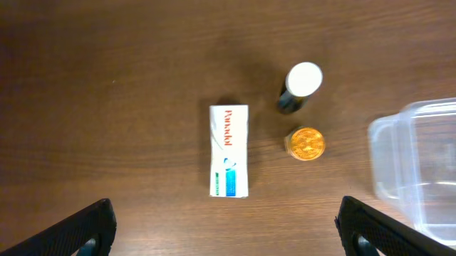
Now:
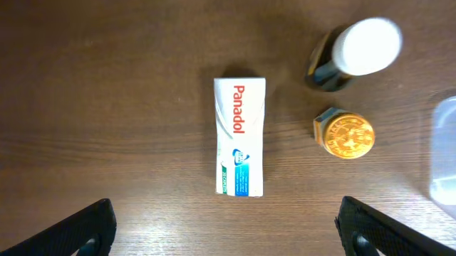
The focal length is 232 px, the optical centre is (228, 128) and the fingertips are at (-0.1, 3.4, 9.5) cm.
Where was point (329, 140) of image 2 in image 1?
[293, 146]
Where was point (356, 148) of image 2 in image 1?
[312, 152]
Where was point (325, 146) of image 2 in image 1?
[291, 153]
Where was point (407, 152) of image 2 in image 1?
[356, 160]
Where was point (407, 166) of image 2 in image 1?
[358, 172]
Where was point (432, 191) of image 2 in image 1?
[377, 192]
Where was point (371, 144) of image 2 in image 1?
[323, 148]
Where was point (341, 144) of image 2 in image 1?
[301, 149]
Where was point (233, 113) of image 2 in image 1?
[223, 130]
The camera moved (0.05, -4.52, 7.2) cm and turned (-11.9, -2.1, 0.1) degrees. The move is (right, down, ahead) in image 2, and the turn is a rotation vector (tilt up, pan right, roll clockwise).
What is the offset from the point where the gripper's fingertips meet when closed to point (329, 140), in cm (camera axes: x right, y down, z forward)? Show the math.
In image 1: (293, 146)
Lens distortion: small
Corrected for the turn = (293, 146) rotated by (11.9, 2.1, -0.1) degrees = (303, 97)
Parallax in y = 97 - 140 = -43 px
Pixels from centre = 97 - 128 = -31 px
Depth = (focal length · move down - pixels from centre · move ahead) / parallax = (232 · (-4.52) - (-31) · 7.2) / (-43) = (-1048.64 - (-223.2)) / (-43) = -825.44 / (-43) = 19.2 cm
Right of the camera = (x - centre x) · depth / focal length = (329 - 228) · 19.2 / 232 = 8.4 cm
Down from the camera = (y - centre y) · depth / focal length = (140 - 128) · 19.2 / 232 = 1.0 cm
Offset = (right, down, depth) - fingertips = (8.4, 1.0, 19.2) - (-0.1, 3.4, 9.5) = (8.5, -2.4, 9.7) cm
Would the fingertips close on that exact spot? no
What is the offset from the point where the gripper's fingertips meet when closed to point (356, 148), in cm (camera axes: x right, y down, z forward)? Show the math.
In image 1: (312, 152)
Lens distortion: small
Corrected for the turn = (312, 152) rotated by (11.9, 2.1, -0.1) degrees = (322, 103)
Parallax in y = 103 - 148 = -45 px
Pixels from centre = 103 - 128 = -25 px
Depth = (focal length · move down - pixels from centre · move ahead) / parallax = (232 · (-4.52) - (-25) · 7.2) / (-45) = (-1048.64 - (-180)) / (-45) = -868.64 / (-45) = 19.3 cm
Right of the camera = (x - centre x) · depth / focal length = (356 - 228) · 19.3 / 232 = 10.6 cm
Down from the camera = (y - centre y) · depth / focal length = (148 - 128) · 19.3 / 232 = 1.7 cm
Offset = (right, down, depth) - fingertips = (10.6, 1.7, 19.3) - (-0.1, 3.4, 9.5) = (10.7, -1.7, 9.8) cm
Would the fingertips close on that exact spot? no
